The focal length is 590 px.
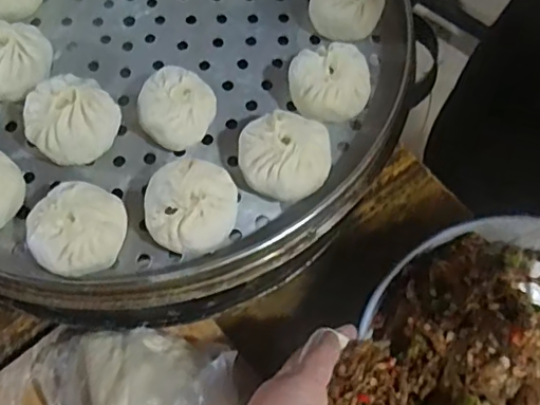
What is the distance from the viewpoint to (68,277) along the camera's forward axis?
40.1cm

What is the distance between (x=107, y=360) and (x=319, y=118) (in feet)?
0.82

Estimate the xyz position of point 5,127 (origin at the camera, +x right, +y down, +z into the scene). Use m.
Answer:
(-0.215, -0.061, 0.461)

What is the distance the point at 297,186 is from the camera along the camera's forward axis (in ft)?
1.41

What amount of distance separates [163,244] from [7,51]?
0.638ft

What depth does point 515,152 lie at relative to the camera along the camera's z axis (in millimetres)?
643

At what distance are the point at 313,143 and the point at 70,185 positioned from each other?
0.581ft

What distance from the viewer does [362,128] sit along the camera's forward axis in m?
0.49

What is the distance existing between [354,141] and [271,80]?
8.6cm

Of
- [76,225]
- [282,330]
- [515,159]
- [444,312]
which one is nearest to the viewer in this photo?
[76,225]

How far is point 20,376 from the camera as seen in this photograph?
1.660 ft

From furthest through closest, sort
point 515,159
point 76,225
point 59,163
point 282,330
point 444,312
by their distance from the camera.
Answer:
point 515,159 > point 282,330 > point 444,312 > point 59,163 > point 76,225

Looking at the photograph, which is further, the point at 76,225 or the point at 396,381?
the point at 396,381

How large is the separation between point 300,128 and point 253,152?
0.130 feet

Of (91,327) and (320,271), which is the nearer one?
(91,327)

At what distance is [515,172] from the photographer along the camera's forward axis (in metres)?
0.65

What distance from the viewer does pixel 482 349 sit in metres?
0.46

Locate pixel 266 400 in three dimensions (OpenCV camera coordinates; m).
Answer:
(-0.003, 0.122, 0.382)

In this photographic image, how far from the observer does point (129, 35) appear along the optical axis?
0.50m

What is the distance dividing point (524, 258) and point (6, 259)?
439 mm

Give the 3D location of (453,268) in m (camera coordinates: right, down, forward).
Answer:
(0.152, 0.053, 0.513)

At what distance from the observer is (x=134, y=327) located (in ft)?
1.61
